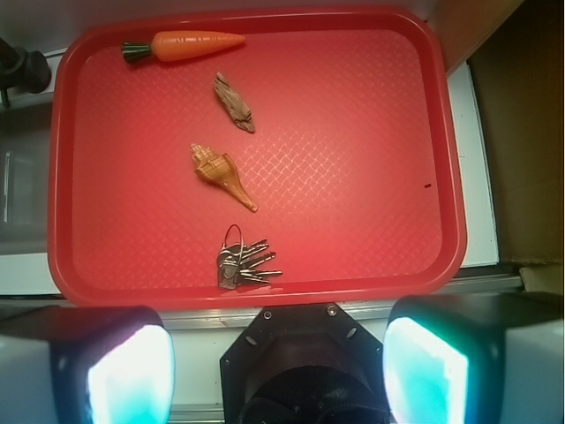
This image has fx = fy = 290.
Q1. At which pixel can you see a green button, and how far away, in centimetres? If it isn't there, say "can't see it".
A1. can't see it

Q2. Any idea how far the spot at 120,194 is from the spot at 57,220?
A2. 6.8 cm

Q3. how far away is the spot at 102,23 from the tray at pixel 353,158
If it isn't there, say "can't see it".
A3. 31.4 cm

